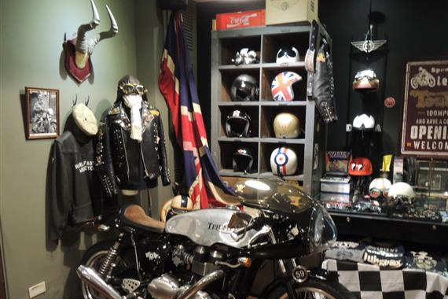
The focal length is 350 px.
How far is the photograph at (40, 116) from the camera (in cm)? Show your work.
Edge pixels: (41, 88), (41, 139)
Actual size ≈ 35.4 cm
Size in the image = 139 − 88 = 51 px
Depth = focal length × actual size ÷ size in the image = 350 × 35.4 ÷ 51 = 242.9 cm
